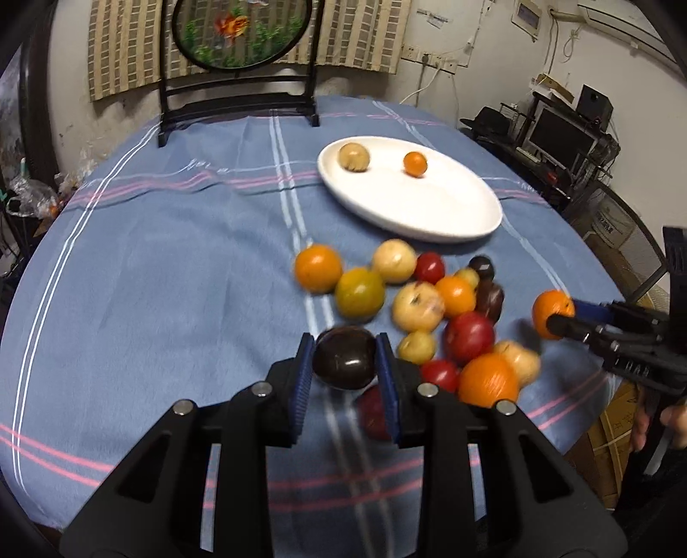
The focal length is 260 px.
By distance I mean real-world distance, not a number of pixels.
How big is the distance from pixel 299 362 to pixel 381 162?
0.37 metres

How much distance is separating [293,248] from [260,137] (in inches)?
12.04

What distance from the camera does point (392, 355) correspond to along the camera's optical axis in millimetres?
99

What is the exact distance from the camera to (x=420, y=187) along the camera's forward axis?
358 millimetres

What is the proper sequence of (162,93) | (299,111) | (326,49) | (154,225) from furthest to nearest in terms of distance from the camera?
(326,49), (299,111), (162,93), (154,225)

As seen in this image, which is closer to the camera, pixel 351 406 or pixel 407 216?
pixel 351 406

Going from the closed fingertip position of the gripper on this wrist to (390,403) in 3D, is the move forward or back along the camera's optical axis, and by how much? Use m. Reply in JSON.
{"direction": "back", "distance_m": 0.052}

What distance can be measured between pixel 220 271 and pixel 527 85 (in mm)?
1981

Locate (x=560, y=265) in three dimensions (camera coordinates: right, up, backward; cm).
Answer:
(32.3, 1.1, -29.5)

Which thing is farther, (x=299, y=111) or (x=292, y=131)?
(x=299, y=111)

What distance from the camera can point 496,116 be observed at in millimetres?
1029

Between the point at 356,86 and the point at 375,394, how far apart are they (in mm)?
1320

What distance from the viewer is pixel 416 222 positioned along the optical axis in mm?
296

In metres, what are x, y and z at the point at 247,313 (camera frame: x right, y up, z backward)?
(-0.073, -0.031, -0.190)

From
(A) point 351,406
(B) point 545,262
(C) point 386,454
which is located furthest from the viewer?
(B) point 545,262

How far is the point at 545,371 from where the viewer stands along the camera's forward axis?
0.18 m

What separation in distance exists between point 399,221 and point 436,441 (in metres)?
0.21

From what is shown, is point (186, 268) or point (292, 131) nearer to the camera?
point (186, 268)

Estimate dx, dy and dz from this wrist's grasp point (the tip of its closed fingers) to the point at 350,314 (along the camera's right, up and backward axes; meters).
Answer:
(0.005, 0.005, -0.058)

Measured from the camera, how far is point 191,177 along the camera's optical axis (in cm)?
29.8

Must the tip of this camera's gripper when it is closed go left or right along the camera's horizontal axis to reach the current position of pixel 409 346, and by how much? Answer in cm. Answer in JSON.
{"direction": "right", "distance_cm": 4.6}

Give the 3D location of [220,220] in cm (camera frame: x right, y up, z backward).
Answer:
(-12.6, 5.4, -24.7)

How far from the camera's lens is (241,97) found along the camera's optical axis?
0.46 m

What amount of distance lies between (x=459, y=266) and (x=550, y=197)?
3.371 ft

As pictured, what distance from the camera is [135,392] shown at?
129 millimetres

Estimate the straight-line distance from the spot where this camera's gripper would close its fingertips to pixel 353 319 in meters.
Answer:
0.07

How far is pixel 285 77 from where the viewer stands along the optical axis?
18.01 inches
